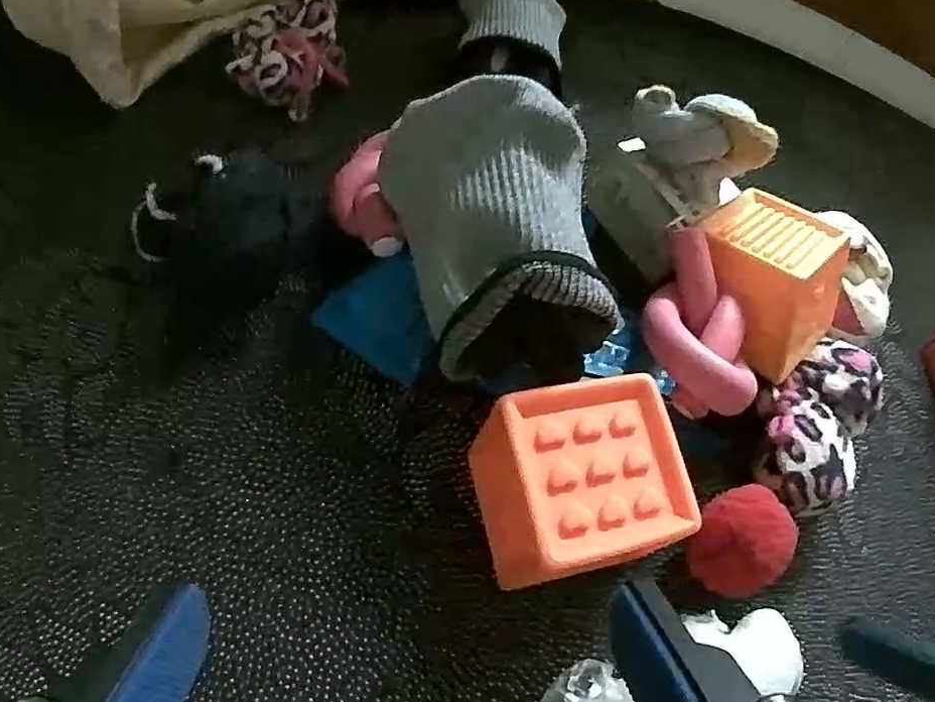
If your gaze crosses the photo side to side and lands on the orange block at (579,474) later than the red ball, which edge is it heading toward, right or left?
left
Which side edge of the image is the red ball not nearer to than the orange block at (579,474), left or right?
left
